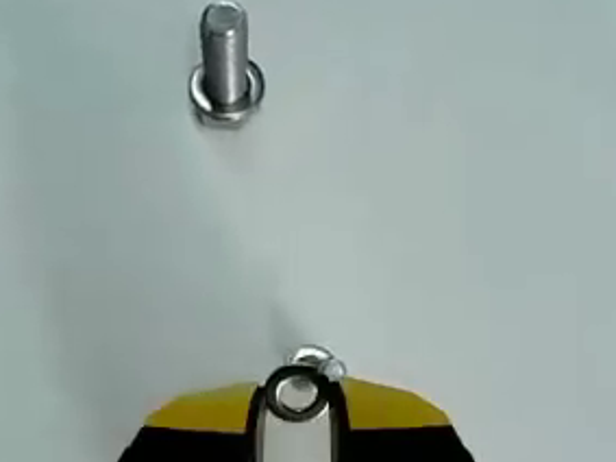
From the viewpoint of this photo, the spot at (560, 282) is 22.4 cm away.
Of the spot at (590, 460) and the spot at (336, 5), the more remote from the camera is the spot at (336, 5).
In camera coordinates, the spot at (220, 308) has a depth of 19.8 cm.
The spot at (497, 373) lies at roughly 20.6 cm from the camera.
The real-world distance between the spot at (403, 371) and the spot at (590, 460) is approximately 13.2 cm.
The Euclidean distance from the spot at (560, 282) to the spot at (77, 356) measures 24.4 cm.
